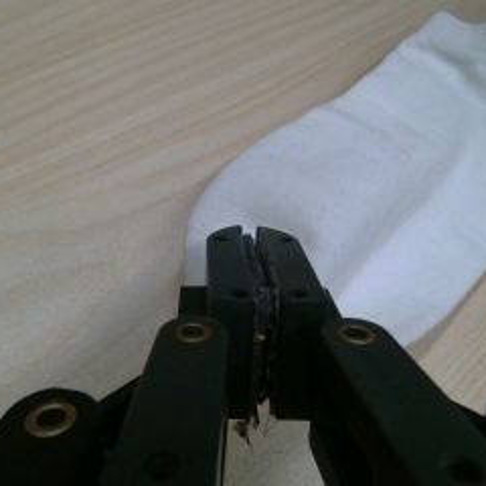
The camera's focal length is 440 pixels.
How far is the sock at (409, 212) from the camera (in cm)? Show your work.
Real span ≈ 8.3 cm
Edge pixels: (331, 103), (466, 292)
Span in the image = √((466 − 331)² + (292 − 103)²) = 232 px
Depth = focal length × real span ÷ span in the image = 440 × 8.3 ÷ 232 = 15.7 cm
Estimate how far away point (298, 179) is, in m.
0.134
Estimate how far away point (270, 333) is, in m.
0.079
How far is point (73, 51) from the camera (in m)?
0.166
